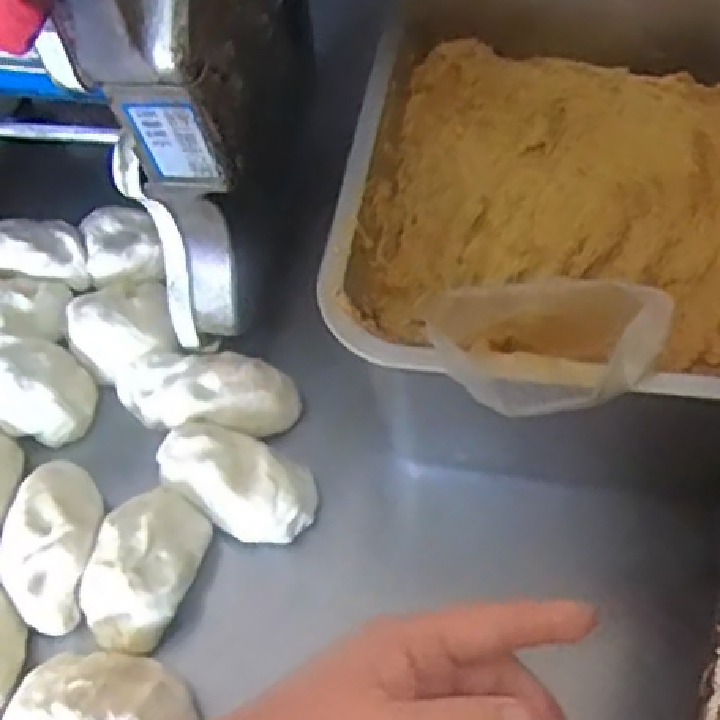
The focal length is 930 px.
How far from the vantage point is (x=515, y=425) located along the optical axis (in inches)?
21.10

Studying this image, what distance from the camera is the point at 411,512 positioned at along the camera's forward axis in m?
0.61

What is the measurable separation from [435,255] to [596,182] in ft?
0.36

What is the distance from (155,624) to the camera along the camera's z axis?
508mm

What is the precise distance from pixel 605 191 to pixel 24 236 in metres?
0.39

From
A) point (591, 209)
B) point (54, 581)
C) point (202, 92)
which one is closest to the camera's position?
point (202, 92)

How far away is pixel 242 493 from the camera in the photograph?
1.761 feet

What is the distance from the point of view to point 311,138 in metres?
0.74

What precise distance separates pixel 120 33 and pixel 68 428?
11.27 inches

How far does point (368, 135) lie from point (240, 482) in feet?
0.70

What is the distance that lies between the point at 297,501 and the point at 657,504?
0.22 metres

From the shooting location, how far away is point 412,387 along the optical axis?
19.93 inches

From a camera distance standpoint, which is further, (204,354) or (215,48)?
(204,354)

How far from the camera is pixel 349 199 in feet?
1.62

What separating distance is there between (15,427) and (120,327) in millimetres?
90

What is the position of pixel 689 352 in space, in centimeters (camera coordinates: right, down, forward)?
(18.7, -0.4, 52.3)

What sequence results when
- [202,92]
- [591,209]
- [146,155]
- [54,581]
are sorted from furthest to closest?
[591,209] → [54,581] → [146,155] → [202,92]

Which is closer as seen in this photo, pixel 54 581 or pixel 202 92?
pixel 202 92

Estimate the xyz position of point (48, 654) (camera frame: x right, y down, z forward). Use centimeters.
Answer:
(-17.3, 16.4, 52.3)

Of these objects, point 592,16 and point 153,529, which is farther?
point 592,16

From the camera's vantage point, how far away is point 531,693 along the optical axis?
337 millimetres

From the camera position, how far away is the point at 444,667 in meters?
0.33

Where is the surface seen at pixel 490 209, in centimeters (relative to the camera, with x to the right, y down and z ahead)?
(8.2, -9.5, 58.1)
